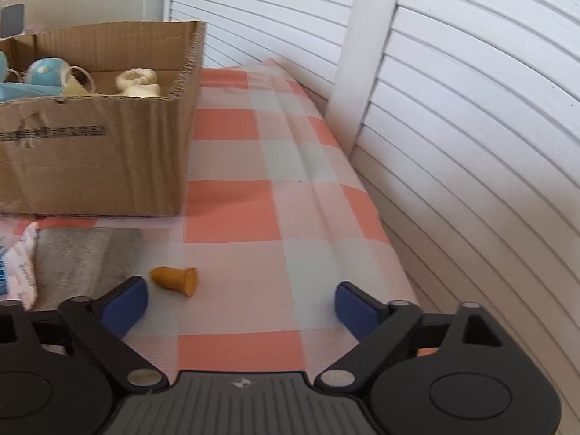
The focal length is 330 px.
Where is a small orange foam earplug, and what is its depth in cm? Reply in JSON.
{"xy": [168, 277], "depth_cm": 15.5}
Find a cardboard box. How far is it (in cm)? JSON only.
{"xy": [107, 156], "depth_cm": 15.6}
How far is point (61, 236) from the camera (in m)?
0.16
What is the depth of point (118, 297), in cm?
11.1
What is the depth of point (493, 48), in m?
0.16
